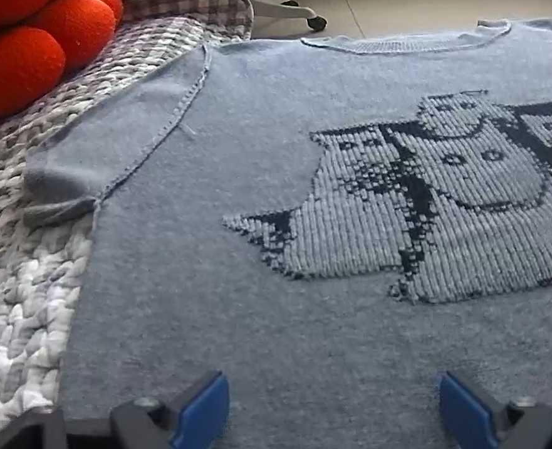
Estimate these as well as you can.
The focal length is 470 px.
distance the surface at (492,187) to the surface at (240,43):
0.287 meters.
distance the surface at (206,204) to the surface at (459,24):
1.625 meters.
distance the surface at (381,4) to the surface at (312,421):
1.948 meters.
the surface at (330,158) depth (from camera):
0.263 meters.
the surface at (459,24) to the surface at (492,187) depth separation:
1.305 meters.
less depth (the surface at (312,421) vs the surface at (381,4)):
The surface at (312,421).
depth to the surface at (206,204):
0.252 meters.
